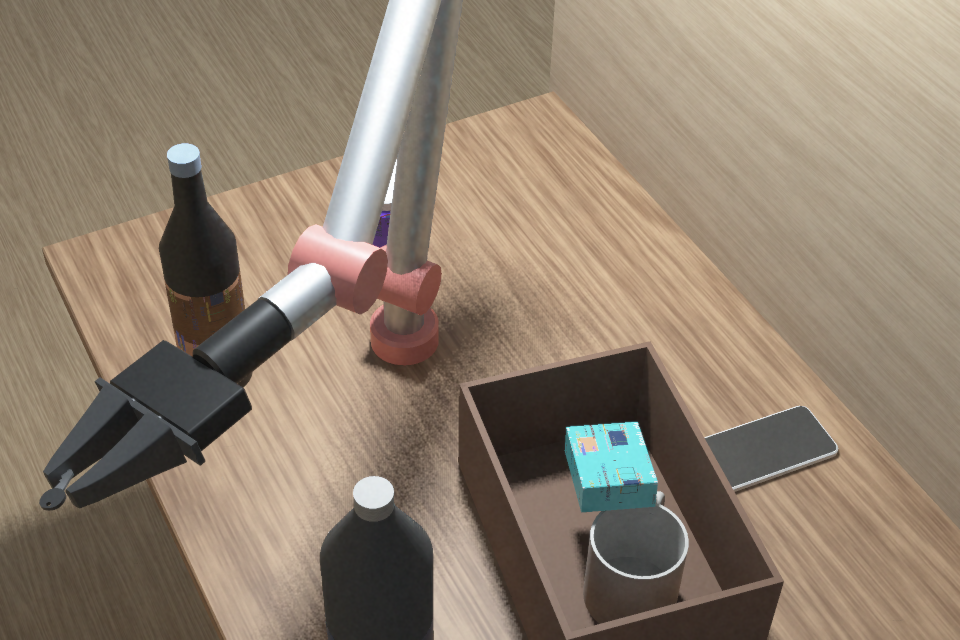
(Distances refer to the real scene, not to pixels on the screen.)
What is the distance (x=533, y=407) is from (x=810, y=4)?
0.47 m

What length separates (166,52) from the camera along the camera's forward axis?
3035 millimetres

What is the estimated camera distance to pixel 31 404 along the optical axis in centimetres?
234.3

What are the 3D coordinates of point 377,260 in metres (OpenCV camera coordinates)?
(-0.084, -0.049, 1.185)

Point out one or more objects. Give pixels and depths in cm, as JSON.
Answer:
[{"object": "mug", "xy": [635, 554], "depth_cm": 139.9}, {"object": "phone", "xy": [771, 447], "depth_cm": 150.2}]

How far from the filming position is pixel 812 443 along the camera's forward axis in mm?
1507

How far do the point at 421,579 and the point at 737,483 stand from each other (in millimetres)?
473

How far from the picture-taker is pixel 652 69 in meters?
1.69

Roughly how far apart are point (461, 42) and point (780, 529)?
6.097ft

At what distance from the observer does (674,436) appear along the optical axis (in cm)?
142.2

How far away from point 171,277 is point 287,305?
322 millimetres

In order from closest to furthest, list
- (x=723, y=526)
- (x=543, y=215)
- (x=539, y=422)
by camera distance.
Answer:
(x=723, y=526), (x=539, y=422), (x=543, y=215)

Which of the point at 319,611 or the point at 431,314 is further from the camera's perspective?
the point at 431,314

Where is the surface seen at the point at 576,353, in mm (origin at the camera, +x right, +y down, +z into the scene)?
(107, 37, 1603)

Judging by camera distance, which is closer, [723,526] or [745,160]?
[723,526]

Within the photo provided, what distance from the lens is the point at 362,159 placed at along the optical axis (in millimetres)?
1200

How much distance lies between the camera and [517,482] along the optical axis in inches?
57.86

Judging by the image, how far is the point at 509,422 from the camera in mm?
1461
